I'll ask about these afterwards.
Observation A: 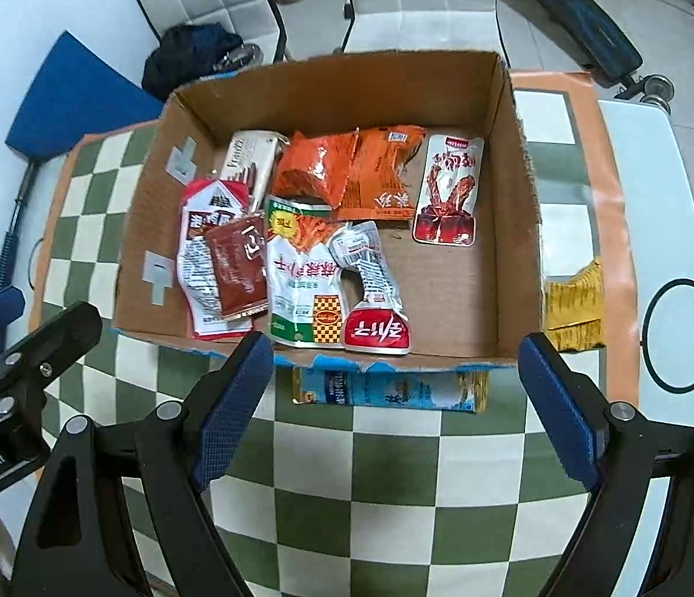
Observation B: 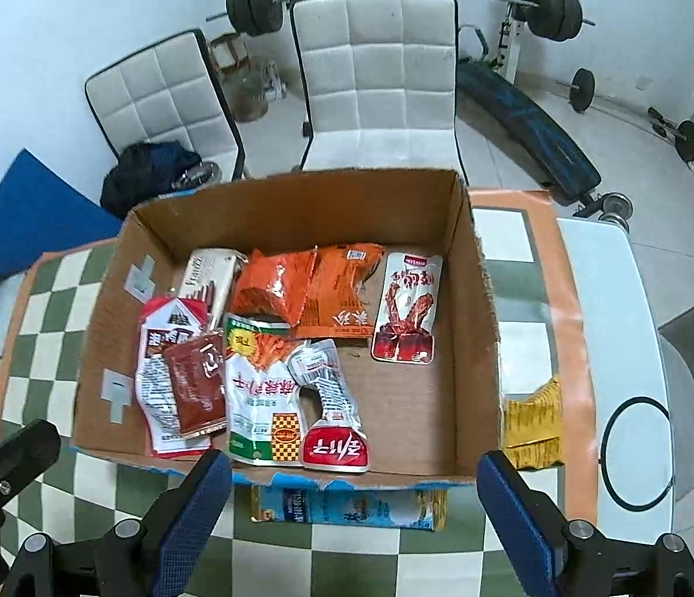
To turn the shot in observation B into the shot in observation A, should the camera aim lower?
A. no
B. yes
B.
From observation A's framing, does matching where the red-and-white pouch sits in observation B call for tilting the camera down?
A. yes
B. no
B.
